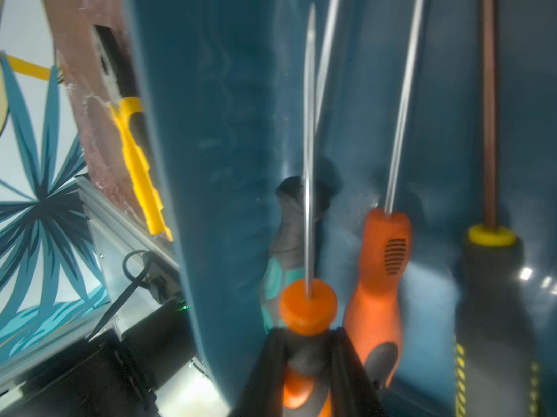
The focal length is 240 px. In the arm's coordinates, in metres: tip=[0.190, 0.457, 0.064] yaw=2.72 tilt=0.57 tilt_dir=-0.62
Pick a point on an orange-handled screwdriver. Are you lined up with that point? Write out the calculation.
Orange-handled screwdriver: at (372, 319)
Spot straight below the gripper: (307, 339)
Error right in the picture ~ 0.018 m
Error up in the picture ~ -0.002 m
Picture right, in the arm's axes = (cos(yaw), sin(yaw)) = (cos(2.72), sin(2.72)) = (-0.912, 0.409)
Picture up, in the arm's axes = (-sin(yaw), cos(yaw)) = (-0.409, -0.912)
Move = error right * picture right + error up * picture up = 0.018 * (-0.912, 0.409) + (-0.002) * (-0.409, -0.912) = (-0.016, 0.009) m
Goal = tip + move = (0.190, 0.457) + (-0.016, 0.009) = (0.174, 0.466) m
Distance to move = sqrt((-0.016)**2 + 0.009**2) = 0.018 m
Lined up (within 0.02 m)? 0.018 < 0.02, so yes
